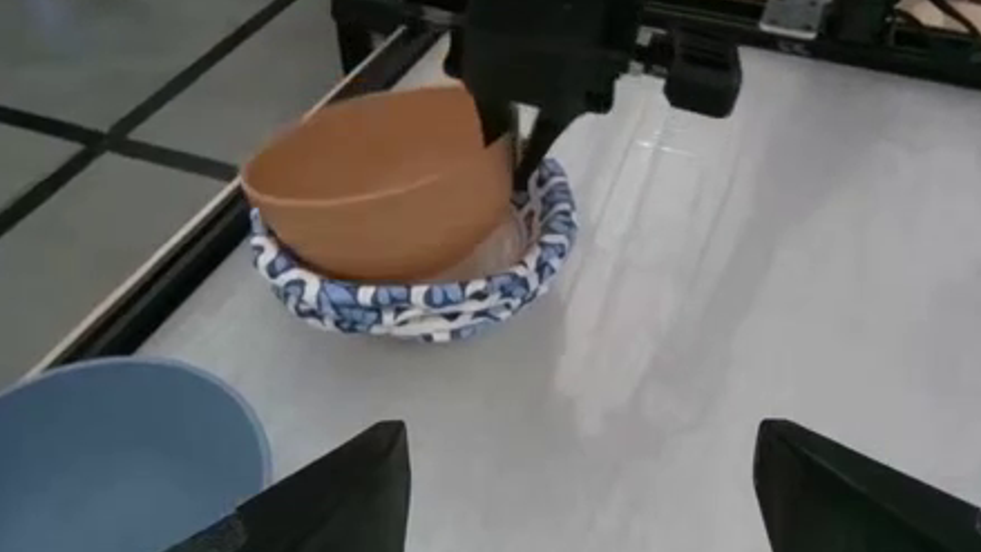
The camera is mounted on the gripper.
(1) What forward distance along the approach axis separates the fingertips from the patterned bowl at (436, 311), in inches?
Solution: ~10.0in
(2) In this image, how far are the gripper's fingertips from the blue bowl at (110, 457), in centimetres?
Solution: ~30.9cm
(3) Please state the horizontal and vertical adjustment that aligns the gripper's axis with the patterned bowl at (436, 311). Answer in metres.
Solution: left 0.052m and down 0.062m
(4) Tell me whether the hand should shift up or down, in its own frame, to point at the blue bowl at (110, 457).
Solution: down
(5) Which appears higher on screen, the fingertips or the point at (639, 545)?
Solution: the fingertips
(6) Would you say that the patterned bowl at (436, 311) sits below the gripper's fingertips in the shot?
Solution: no
